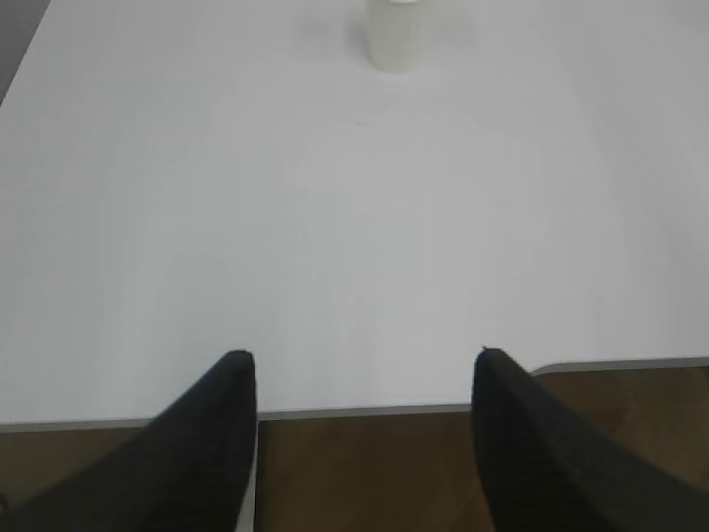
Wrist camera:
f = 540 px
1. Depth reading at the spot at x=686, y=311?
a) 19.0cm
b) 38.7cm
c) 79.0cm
b
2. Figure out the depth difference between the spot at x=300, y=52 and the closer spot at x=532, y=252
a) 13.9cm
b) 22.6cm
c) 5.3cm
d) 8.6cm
a
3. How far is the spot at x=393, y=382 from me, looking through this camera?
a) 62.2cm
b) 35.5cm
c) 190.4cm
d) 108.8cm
b
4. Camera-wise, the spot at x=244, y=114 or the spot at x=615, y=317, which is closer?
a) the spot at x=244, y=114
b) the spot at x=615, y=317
b
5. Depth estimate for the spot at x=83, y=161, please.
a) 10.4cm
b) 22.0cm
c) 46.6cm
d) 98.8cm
c
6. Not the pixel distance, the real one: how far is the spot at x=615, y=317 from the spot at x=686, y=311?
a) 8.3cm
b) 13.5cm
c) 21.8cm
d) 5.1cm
d
